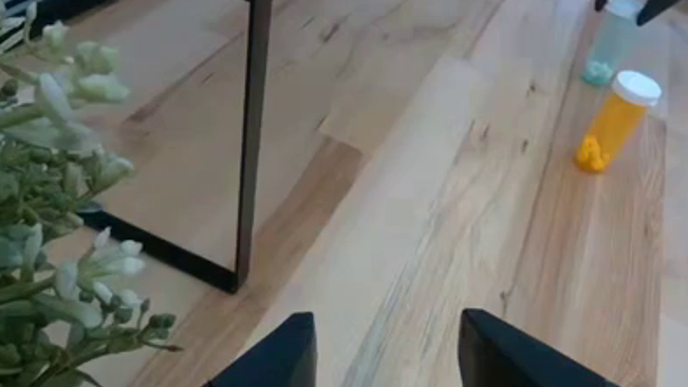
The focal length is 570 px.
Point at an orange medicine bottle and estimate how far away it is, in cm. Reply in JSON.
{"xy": [634, 93], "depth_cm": 32.3}
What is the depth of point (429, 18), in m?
0.474
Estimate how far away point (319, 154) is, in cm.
33.2
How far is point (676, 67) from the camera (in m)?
0.495
